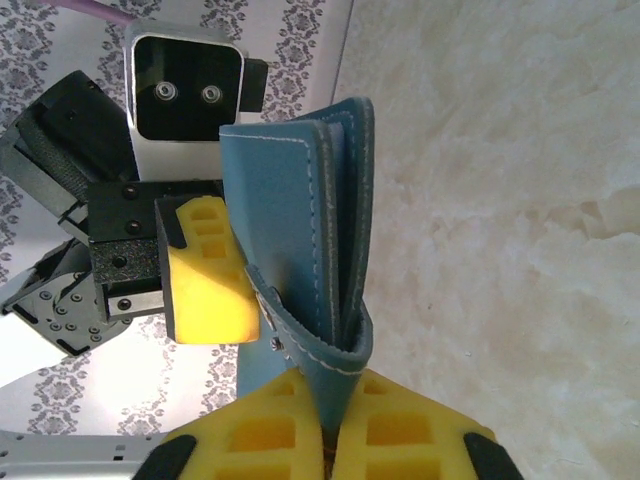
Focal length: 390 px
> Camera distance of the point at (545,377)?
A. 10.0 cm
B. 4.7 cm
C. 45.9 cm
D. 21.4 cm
D. 21.4 cm
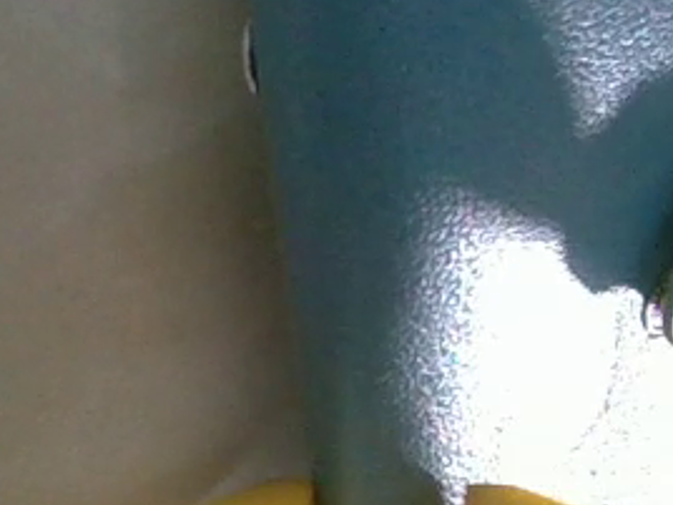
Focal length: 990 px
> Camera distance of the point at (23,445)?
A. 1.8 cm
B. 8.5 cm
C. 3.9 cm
B. 8.5 cm
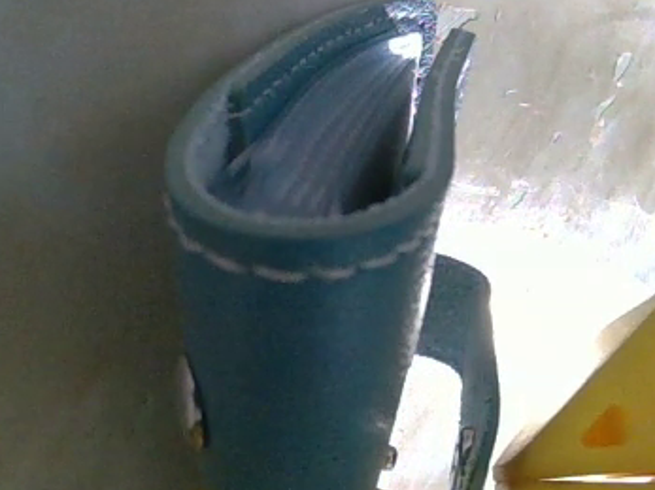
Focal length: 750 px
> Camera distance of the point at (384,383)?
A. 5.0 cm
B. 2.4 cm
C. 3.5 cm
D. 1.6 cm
A. 5.0 cm
